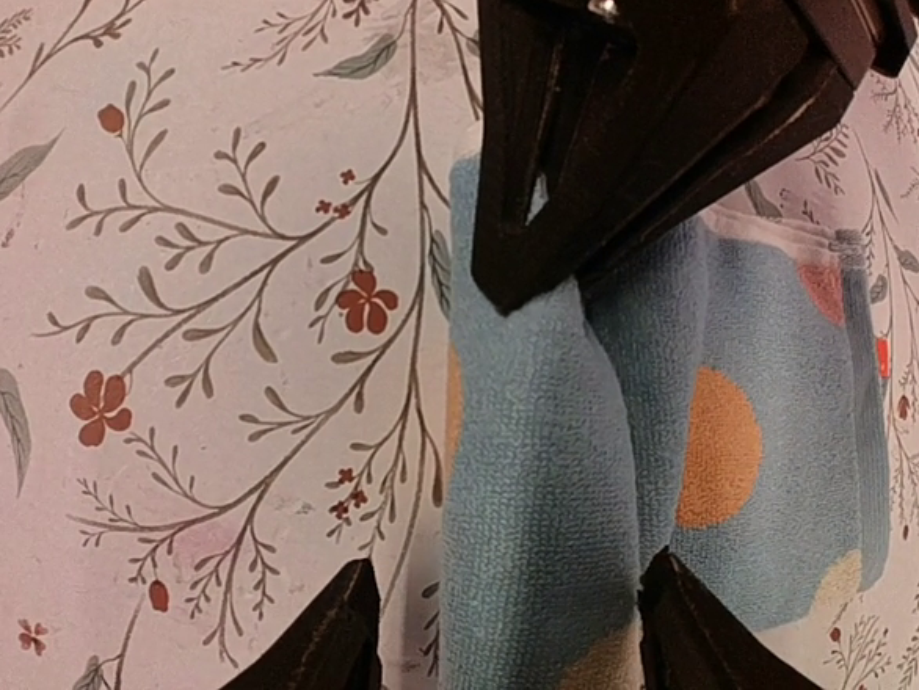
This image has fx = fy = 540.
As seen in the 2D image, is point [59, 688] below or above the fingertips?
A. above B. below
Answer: B
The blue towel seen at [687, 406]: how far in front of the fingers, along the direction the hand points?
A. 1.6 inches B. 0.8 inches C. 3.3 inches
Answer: A
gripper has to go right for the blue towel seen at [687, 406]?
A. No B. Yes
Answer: B
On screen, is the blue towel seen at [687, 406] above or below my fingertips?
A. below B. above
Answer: B
